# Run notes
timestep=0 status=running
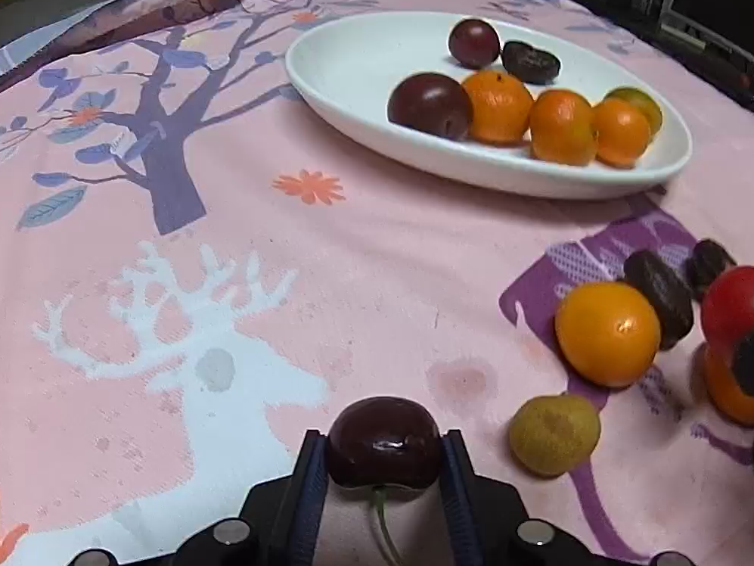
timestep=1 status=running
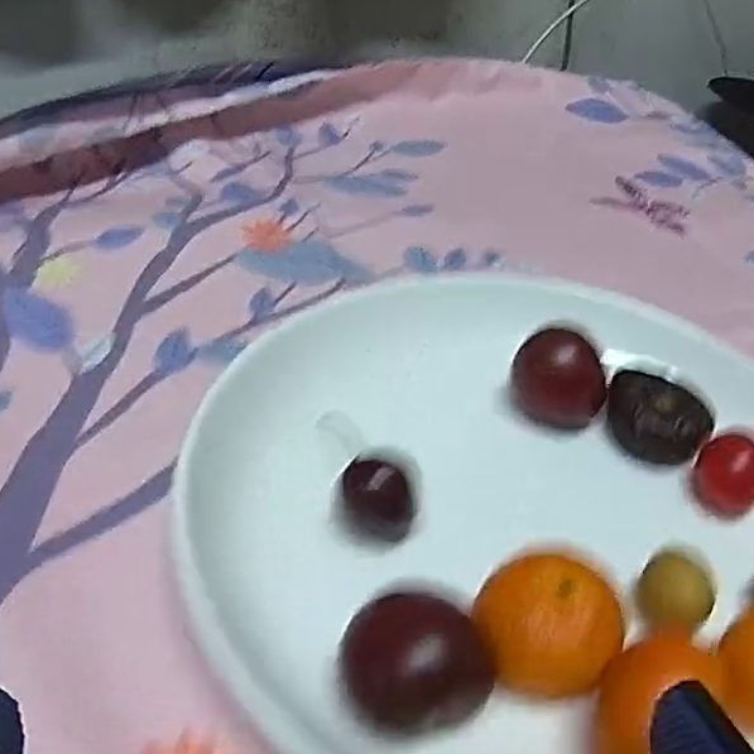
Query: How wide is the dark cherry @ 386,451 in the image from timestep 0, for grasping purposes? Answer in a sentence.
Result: For the dark cherry @ 386,451 in the image from timestep 0, the width is 2.8 centimetres.
